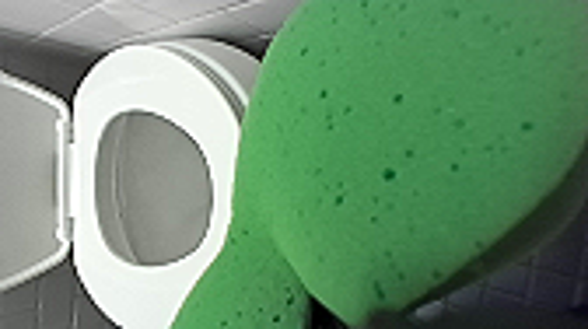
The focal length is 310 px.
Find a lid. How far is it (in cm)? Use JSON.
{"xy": [33, 110], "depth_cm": 50.6}
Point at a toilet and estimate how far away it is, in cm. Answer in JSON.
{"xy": [117, 173], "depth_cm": 53.9}
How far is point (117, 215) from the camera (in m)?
0.529
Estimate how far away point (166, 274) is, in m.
0.361
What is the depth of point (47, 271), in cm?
75.7
